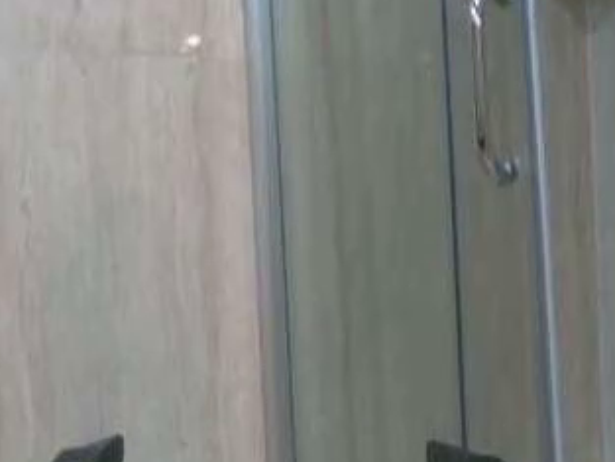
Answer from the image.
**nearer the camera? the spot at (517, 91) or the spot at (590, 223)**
That's the spot at (517, 91).

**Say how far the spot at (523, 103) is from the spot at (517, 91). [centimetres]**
1.1 cm or so.

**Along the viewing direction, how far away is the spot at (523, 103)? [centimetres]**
66.1 cm.

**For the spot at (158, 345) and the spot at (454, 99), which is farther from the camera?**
Probably the spot at (158, 345).

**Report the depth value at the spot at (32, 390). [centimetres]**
Depth: 82.0 cm.

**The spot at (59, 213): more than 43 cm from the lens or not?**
Yes

